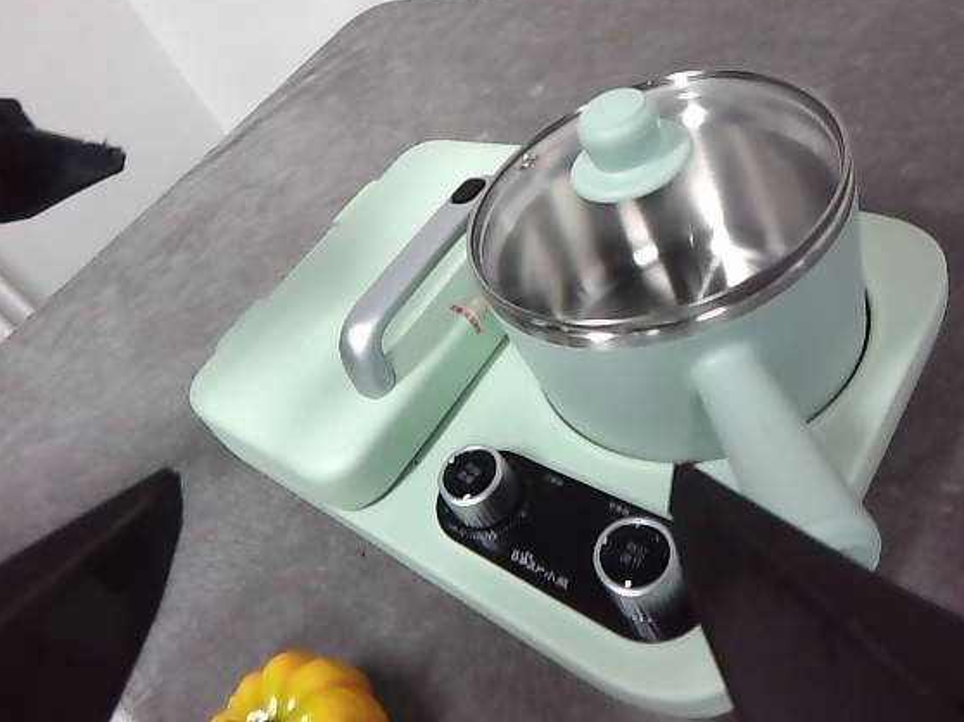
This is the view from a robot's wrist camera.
Q1. Looking from the gripper camera, is the pumpkin or the lid the one farther from the fingertips?
A1. pumpkin

Q2. Which is it in the photo: is the pot at <665, 242> to the left or to the right of the pumpkin?
A2. right

Q3. If the camera-carrying gripper advances 10 inches, do the fingertips stop short of the point even with the pot at <665, 242>? (Y/N)
A3. N

Q4. vertically in the picture, does the pumpkin go down or up to reach the pot at <665, 242>?
A4. up

